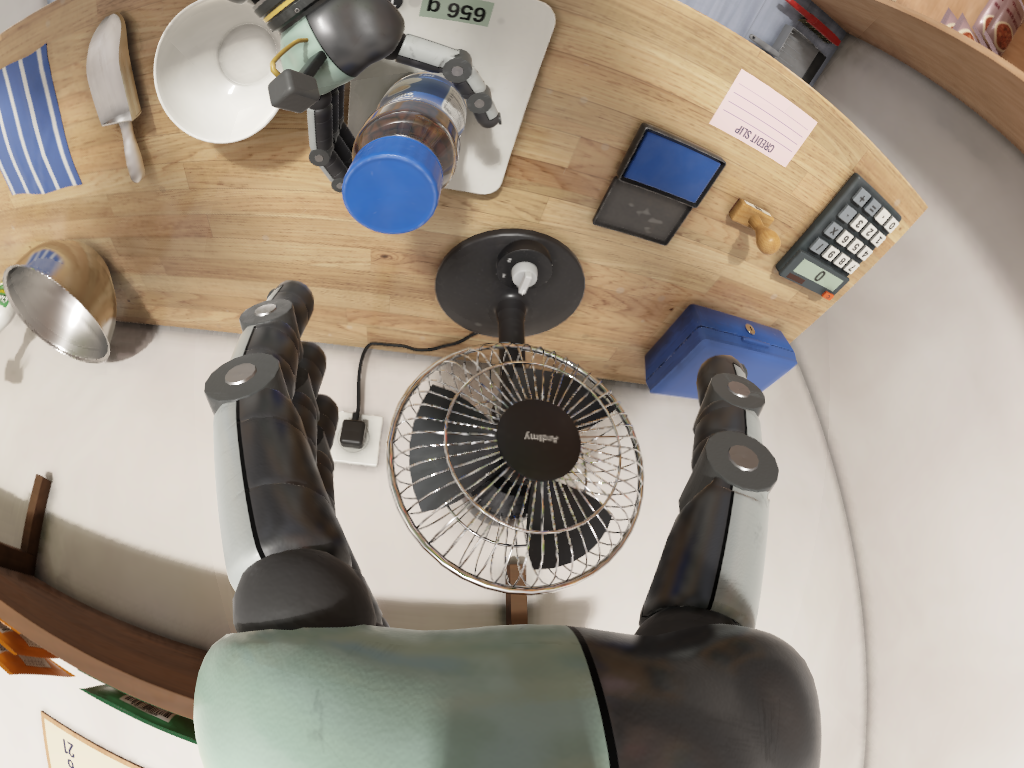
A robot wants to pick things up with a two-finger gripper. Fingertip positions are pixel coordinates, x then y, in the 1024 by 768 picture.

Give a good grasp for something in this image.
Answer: [[749, 251], [775, 212]]

